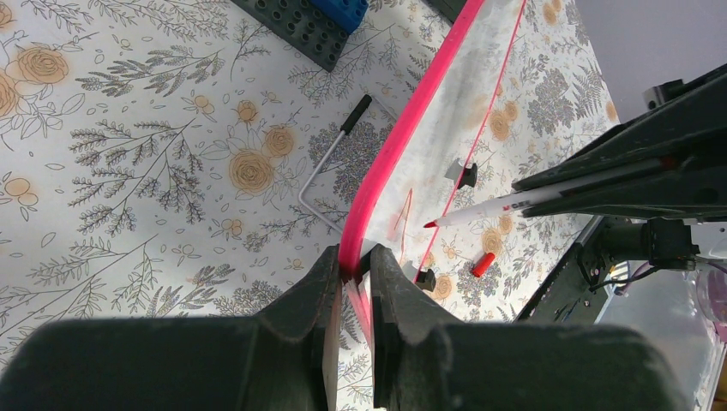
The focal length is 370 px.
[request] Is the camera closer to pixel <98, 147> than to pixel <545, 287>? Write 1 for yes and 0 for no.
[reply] 1
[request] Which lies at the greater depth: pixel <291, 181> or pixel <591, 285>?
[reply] Pixel <591, 285>.
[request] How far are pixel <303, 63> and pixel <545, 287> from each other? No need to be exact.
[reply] 46 centimeters.
